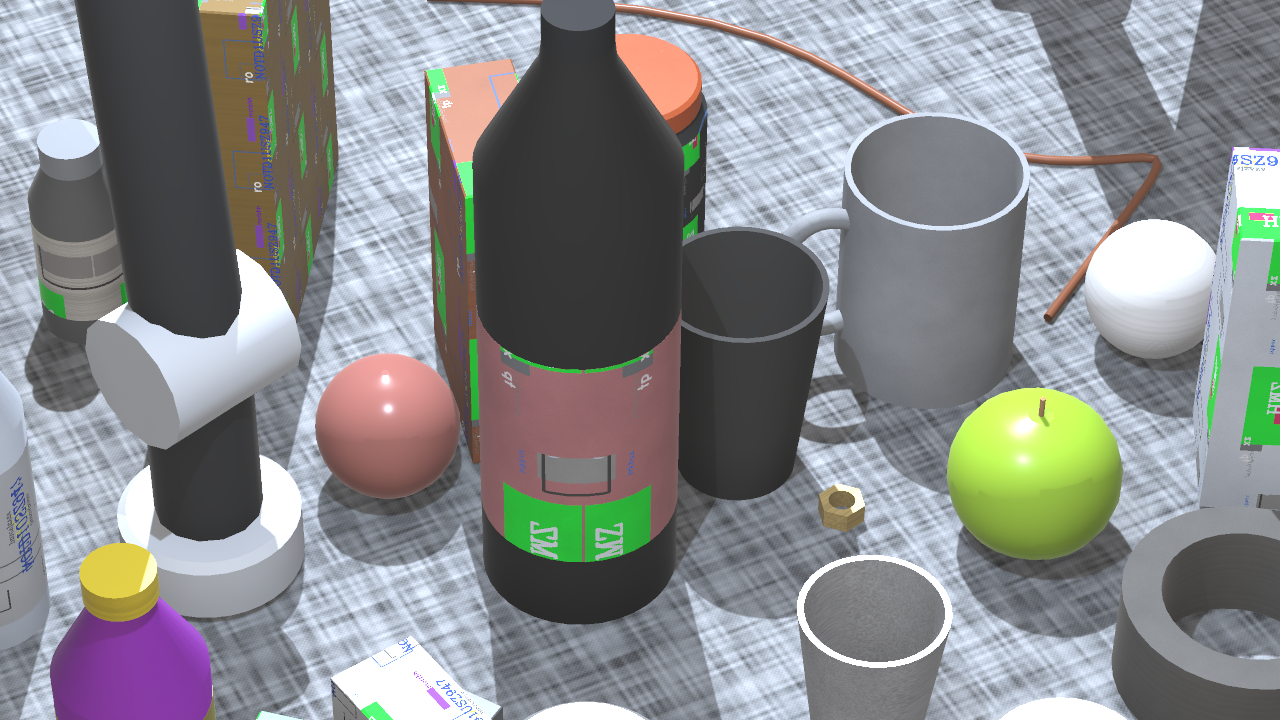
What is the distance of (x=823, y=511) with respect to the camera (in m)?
1.703

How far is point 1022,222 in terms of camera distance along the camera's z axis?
1.723m

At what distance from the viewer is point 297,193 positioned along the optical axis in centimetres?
177.9

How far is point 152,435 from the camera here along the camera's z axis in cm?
159.4

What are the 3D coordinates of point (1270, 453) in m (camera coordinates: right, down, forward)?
(0.287, 0.043, 1.693)

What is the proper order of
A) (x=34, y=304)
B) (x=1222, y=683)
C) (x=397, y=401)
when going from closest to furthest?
(x=1222, y=683) < (x=397, y=401) < (x=34, y=304)

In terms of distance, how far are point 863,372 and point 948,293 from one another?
0.072 m

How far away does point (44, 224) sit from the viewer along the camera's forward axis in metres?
1.750

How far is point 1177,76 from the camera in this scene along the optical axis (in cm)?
195.7

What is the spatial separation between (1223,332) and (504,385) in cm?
32.7

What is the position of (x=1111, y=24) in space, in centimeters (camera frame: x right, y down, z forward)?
(25.3, -18.0, 199.0)

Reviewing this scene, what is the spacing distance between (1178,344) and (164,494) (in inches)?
19.16

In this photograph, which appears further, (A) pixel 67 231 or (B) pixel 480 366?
(A) pixel 67 231

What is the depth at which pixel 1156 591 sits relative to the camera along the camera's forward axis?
5.290 ft

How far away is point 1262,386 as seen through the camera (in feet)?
5.465

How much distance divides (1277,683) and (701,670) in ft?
0.827

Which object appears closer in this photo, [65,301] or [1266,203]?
[1266,203]
